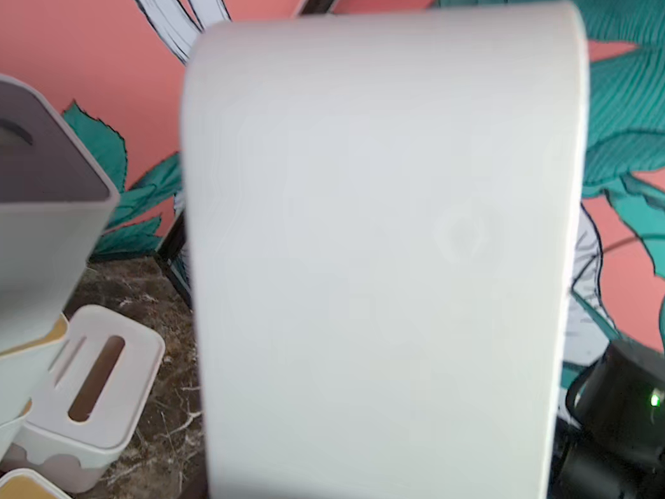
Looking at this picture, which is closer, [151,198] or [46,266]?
[46,266]

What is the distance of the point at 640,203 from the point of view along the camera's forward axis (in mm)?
530

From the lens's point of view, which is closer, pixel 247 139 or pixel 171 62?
pixel 247 139

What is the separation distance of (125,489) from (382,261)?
629 millimetres

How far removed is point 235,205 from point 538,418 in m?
0.056

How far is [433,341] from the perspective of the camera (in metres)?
0.065

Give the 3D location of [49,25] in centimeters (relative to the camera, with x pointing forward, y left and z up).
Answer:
(52.5, 33.3, 25.0)

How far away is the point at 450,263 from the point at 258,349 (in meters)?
0.034

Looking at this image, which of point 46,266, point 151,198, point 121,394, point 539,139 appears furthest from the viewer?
point 151,198

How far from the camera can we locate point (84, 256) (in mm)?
283

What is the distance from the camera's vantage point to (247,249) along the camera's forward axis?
2.62 inches

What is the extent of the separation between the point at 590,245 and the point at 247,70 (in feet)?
2.039

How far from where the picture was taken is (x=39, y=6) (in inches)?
19.87

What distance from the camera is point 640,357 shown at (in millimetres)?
265

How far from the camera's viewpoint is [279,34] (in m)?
0.062

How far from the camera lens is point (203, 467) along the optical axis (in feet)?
0.315

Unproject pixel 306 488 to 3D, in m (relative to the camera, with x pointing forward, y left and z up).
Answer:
(0.076, 0.004, -0.039)

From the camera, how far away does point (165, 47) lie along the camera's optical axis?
641mm

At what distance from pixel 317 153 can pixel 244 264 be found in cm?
2.0

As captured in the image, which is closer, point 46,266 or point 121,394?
point 46,266

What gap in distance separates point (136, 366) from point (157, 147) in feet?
1.159

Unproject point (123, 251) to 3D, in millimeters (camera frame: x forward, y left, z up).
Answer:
(869, 407, -1)

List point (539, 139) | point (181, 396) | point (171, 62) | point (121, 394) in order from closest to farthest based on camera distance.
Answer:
1. point (539, 139)
2. point (121, 394)
3. point (171, 62)
4. point (181, 396)
